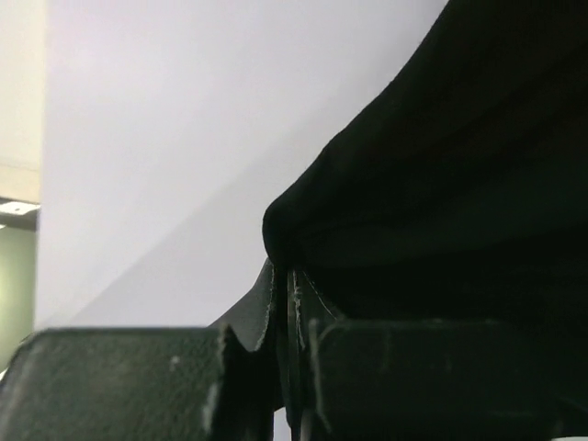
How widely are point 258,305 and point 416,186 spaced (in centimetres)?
12.0

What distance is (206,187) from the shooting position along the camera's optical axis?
0.50 metres

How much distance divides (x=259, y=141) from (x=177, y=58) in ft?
0.48

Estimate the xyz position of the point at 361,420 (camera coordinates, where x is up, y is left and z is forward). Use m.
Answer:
(-0.017, -0.006, 0.031)

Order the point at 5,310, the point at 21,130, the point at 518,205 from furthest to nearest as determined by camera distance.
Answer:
the point at 5,310 > the point at 21,130 > the point at 518,205

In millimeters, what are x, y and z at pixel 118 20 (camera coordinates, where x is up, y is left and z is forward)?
(250, 219, 442)

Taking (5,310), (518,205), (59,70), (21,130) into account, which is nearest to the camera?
(518,205)

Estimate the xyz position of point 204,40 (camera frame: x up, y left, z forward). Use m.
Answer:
(0.233, 0.116, 0.460)

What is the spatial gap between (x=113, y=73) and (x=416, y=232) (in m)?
0.45

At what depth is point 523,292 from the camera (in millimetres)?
187

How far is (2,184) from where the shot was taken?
0.64m

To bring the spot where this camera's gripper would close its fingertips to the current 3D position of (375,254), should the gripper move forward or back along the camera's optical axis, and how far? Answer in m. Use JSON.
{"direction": "forward", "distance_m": 0.034}

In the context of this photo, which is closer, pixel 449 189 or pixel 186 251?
pixel 449 189

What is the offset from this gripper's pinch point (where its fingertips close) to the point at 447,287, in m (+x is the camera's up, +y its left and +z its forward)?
(-0.016, -0.084, 0.039)

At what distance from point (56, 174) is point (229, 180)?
229 millimetres

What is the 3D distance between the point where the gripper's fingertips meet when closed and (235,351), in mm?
108

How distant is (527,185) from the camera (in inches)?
7.12

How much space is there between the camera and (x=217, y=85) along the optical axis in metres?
0.47

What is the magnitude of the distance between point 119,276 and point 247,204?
0.687 ft

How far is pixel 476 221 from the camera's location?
183mm

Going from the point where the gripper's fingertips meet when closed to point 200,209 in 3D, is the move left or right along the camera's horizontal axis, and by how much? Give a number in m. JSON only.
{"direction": "left", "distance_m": 0.128}

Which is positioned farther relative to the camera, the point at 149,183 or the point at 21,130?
the point at 21,130

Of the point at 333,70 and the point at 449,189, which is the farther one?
the point at 333,70

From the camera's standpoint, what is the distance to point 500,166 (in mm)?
183

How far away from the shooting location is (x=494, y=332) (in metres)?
0.03

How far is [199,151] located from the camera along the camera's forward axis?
0.49m

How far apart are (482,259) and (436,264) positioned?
2.4 centimetres
